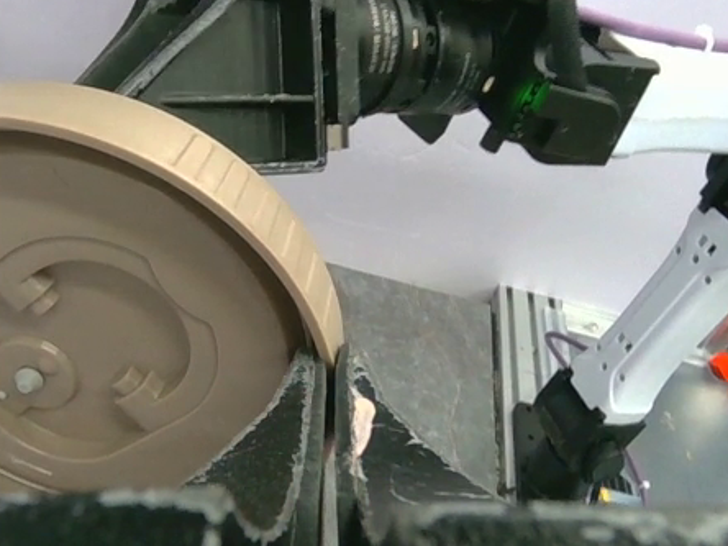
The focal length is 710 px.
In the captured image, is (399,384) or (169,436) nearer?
(169,436)

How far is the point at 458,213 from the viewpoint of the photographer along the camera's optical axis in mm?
896

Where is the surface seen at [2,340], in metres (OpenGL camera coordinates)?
(-0.081, -0.015, -0.156)

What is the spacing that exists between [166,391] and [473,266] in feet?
2.656

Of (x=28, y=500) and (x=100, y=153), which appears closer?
(x=28, y=500)

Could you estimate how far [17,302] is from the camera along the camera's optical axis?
0.477 feet

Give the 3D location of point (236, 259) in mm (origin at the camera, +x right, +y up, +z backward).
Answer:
(-24, 2, -135)

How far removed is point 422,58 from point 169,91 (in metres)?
0.115

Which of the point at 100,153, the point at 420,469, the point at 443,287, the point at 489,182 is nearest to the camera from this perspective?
the point at 420,469

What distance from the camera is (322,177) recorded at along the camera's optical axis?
0.880m

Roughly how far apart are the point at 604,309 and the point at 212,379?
89.5 cm

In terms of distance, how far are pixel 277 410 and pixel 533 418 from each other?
0.685 m

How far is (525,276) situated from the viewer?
37.44 inches

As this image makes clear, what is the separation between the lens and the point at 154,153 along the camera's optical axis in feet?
0.380

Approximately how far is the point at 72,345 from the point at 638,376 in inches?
20.51

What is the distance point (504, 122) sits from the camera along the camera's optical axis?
0.328m

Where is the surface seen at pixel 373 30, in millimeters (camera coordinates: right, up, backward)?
(3, 91, -265)

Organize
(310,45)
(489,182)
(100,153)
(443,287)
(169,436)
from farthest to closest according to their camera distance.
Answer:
(443,287), (489,182), (310,45), (169,436), (100,153)

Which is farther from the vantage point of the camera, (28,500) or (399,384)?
(399,384)

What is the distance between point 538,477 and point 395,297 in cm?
29.8

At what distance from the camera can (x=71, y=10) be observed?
0.796 m

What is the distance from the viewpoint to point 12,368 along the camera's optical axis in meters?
0.159

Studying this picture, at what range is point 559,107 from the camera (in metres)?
0.319
